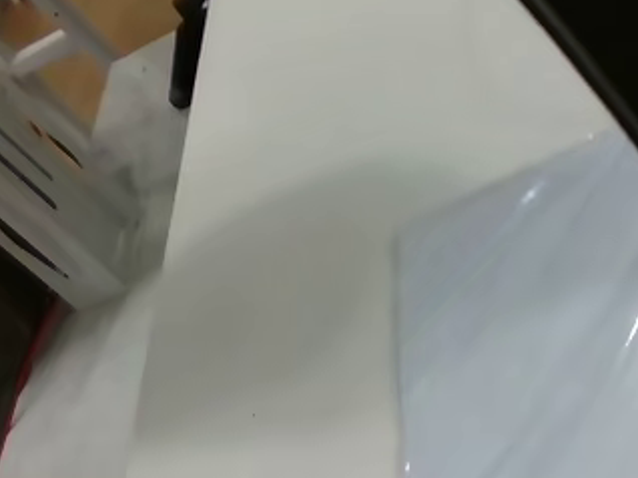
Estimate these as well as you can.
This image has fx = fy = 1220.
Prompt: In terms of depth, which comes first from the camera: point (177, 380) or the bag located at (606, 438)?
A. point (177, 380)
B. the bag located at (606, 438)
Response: B.

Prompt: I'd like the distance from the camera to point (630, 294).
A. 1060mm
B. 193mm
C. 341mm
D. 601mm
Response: C.

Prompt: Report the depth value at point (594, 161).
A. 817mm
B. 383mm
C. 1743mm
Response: B.

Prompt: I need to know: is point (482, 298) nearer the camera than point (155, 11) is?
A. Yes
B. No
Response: A.

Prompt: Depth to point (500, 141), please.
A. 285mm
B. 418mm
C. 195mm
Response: B.

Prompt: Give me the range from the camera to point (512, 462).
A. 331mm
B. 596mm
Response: A.

